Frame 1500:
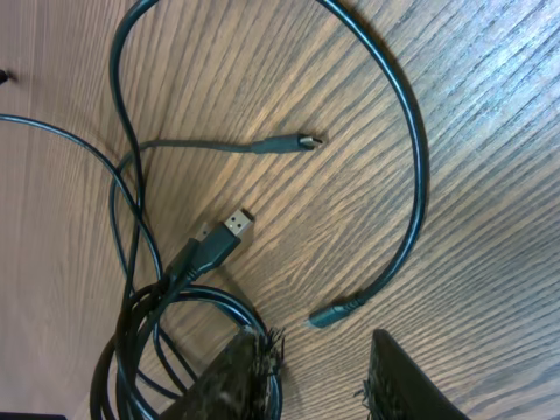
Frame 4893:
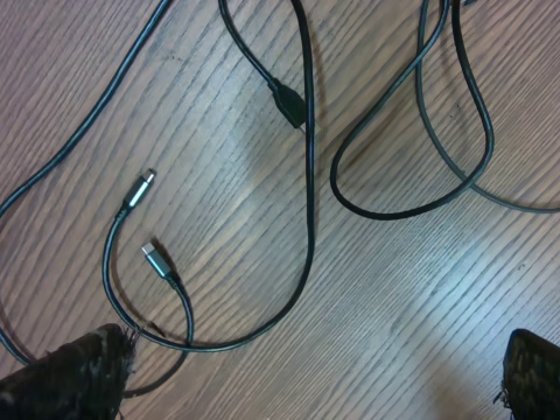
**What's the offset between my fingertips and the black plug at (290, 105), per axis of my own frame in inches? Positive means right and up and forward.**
-1.0, +1.0, +7.8

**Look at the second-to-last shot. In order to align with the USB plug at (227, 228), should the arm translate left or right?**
left

